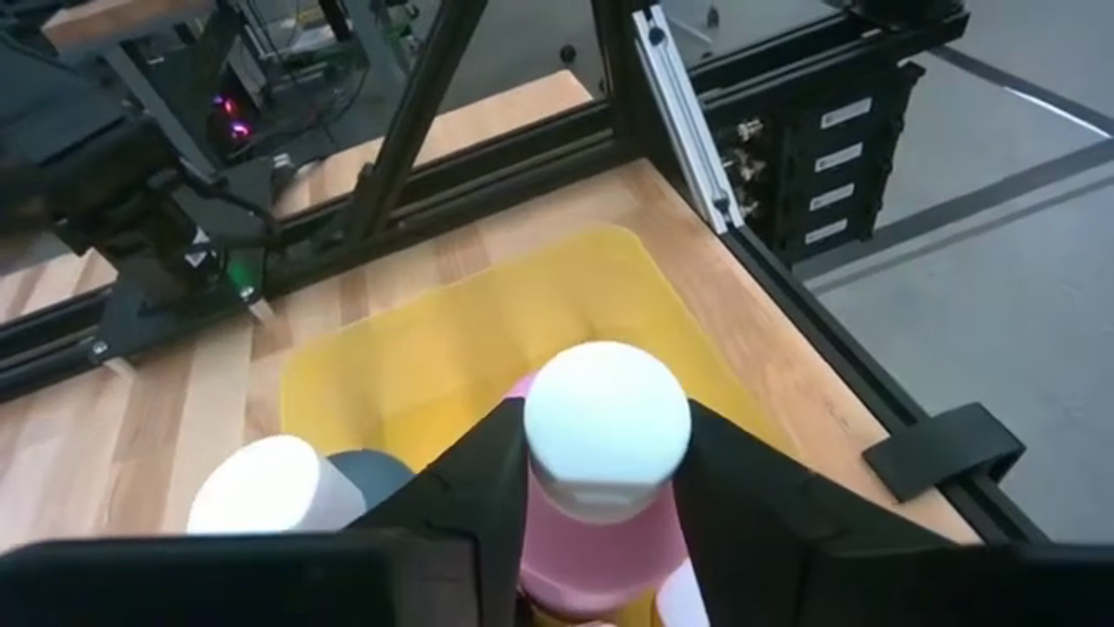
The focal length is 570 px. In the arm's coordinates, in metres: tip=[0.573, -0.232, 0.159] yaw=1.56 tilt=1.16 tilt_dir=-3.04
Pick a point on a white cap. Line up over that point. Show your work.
White cap: pixel (606, 410)
Spot straight below the gripper: (612, 417)
Gap right in the image: about 0.001 m
Gap up in the image: about -0.009 m
Image right, in the arm's axes = (cos(yaw), sin(yaw)) = (cos(1.56), sin(1.56)) = (0.011, 1.000)
Image up, in the arm's axes = (-sin(yaw), cos(yaw)) = (-1.000, 0.011)
Move = gap right * image right + gap up * image up = 0.001 * (0.011, 1.000) + (-0.009) * (-1.000, 0.011) = (0.009, 0.001) m
New position = tip + move = (0.573, -0.232) + (0.009, 0.001) = (0.582, -0.231) m
Distance to move = sqrt(0.009^2 + 0.001^2) = 0.009 m
Already lined up (within 0.02 m)? 0.009 < 0.02, so yes
